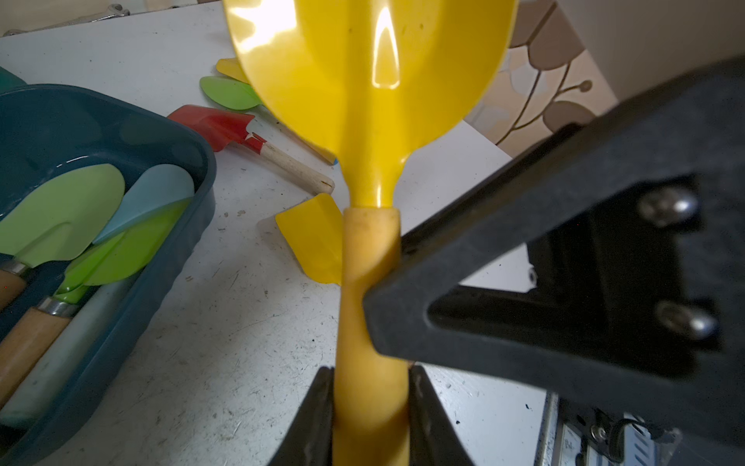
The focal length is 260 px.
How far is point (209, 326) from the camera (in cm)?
22.2
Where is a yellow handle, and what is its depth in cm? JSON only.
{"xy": [371, 377], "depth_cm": 6.9}
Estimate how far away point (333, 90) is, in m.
0.086
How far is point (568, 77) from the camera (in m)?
0.437
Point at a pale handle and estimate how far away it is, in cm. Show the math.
Location: (319, 181)
Edge pixels: (261, 150), (332, 192)
Apparent size = sqrt((332 - 261)**2 + (192 - 150)**2) = 82 px
Physical size ~ 9.2 cm
Depth = focal length * physical size / apparent size = 260 * 9.2 / 82 = 29.2 cm
